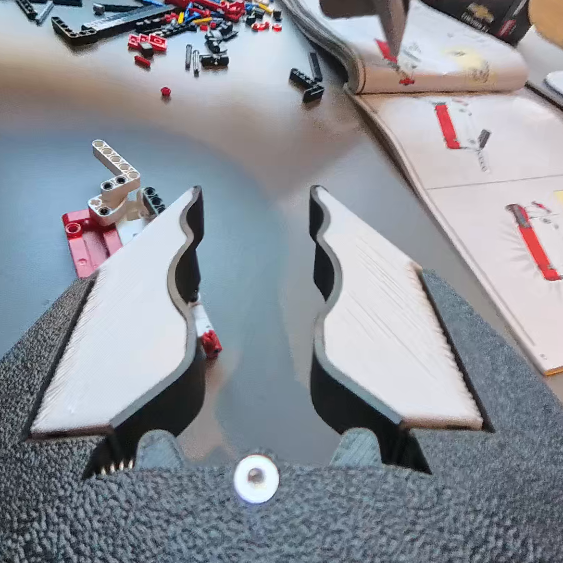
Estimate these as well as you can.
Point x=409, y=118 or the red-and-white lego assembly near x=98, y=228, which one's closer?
the red-and-white lego assembly near x=98, y=228
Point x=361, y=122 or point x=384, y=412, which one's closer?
point x=384, y=412
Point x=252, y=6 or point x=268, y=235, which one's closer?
point x=268, y=235
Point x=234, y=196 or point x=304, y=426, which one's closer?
point x=304, y=426
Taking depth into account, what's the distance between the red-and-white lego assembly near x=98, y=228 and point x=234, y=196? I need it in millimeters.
84 millimeters
